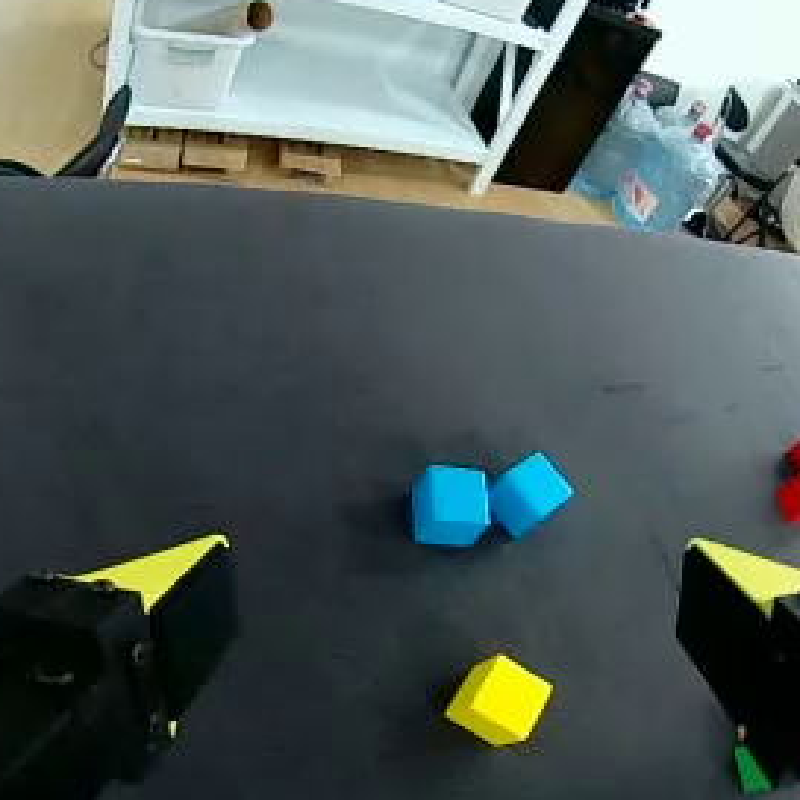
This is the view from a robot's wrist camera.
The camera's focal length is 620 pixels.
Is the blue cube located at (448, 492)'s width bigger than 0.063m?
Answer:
No
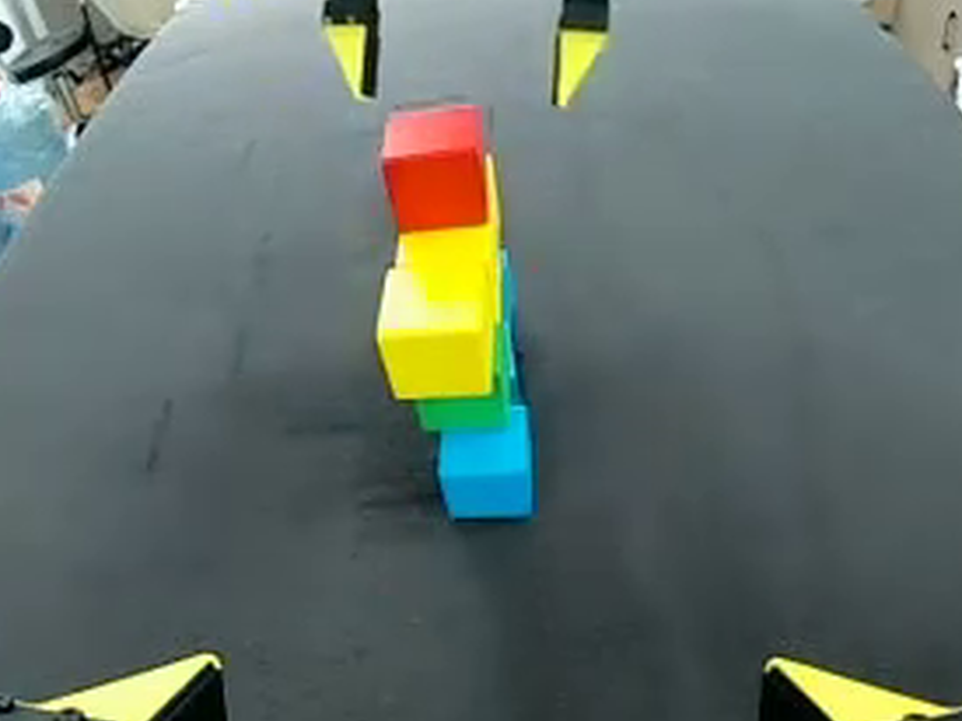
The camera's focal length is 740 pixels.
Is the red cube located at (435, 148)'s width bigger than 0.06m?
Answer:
No
